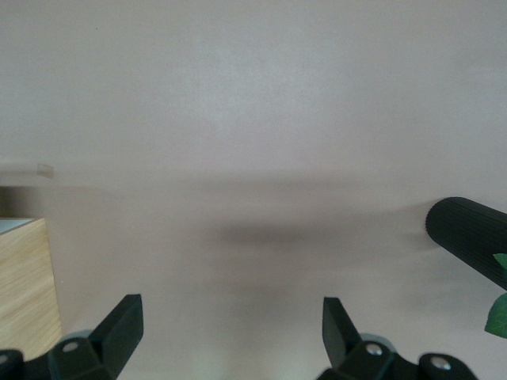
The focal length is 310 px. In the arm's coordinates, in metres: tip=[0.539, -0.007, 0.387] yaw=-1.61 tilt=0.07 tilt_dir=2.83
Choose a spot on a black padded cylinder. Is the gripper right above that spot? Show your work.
Black padded cylinder: at (469, 229)
Going straight down, the gripper lands at: (251, 184)
Error right in the picture ≈ 0.322 m
Error up in the picture ≈ -0.051 m
Picture right, in the arm's axes = (cos(yaw), sin(yaw)) = (cos(-1.61), sin(-1.61)) = (-0.039, -0.999)
Picture up, in the arm's axes = (-sin(yaw), cos(yaw)) = (0.999, -0.039)
Move = error right × picture right + error up × picture up = 0.322 × (-0.039, -0.999) + (-0.051) × (0.999, -0.039) = (-0.064, -0.320) m
Goal = tip + move = (0.539, -0.007) + (-0.064, -0.320) = (0.475, -0.327) m
Length of the move = √((-0.064)² + (-0.320)²) = 0.326 m
Lined up (within 0.02 m)? 0.326 ≥ 0.02, so no
